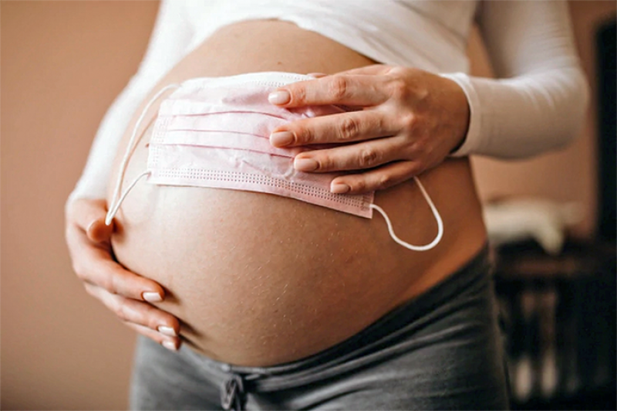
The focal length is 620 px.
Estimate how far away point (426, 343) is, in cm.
48.7
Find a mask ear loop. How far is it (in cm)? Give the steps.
Location: (126, 158)
Endpoints: (106, 225), (165, 86)
Apparent size = sqrt((165 - 106)^2 + (225 - 86)^2) = 151 px
Real size: about 11.6 cm
Distance from the camera = focal length * real size / apparent size = 620 * 11.6 / 151 = 47.6 cm
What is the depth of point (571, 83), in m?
0.561
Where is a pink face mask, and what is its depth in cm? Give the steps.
Location: (240, 146)
Endpoints: (140, 118), (434, 206)
Apparent size = sqrt((434 - 140)^2 + (206 - 118)^2) = 307 px
Real size: about 22.2 cm
Distance from the camera = focal length * real size / apparent size = 620 * 22.2 / 307 = 44.8 cm
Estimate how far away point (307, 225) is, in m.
0.447
